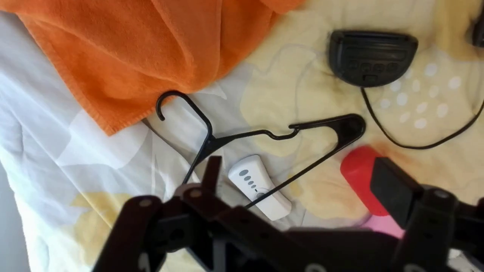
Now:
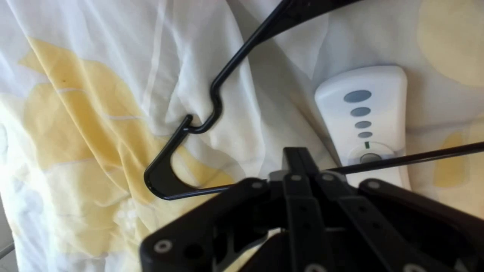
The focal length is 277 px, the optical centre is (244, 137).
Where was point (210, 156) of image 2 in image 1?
hidden
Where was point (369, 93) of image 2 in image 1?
[247, 170]
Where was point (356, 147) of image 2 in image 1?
[252, 192]
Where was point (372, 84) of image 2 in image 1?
[247, 166]
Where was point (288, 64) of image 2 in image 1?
hidden
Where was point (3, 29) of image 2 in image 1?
[61, 191]
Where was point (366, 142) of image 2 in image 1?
[255, 189]
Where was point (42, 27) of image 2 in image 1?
[88, 185]
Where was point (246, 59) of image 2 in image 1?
[193, 171]
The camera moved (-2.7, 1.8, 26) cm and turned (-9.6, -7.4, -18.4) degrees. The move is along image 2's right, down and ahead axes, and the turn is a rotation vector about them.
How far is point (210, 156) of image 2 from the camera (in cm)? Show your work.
Same point in image 1: hidden, so can't triangulate
Depth by eye ≈ 26.2 cm
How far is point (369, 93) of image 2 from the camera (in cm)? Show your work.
Same point in image 1: (247, 170)
Lens distortion: small
With the camera's turn undone = (247, 170) rotated by (9.6, 7.4, 18.4) degrees = (279, 129)
Shift in x = 279 − 369 = -90 px
Pixels from centre = 279 − 244 = 35 px
Depth = (focal length × move right − pixels from centre × move ahead) ÷ shift = (277 × (-2.7) − 35 × 26) ÷ (-90) = (-747.9 − 910) ÷ (-90) = -1657.9 ÷ (-90) = 18.4 cm
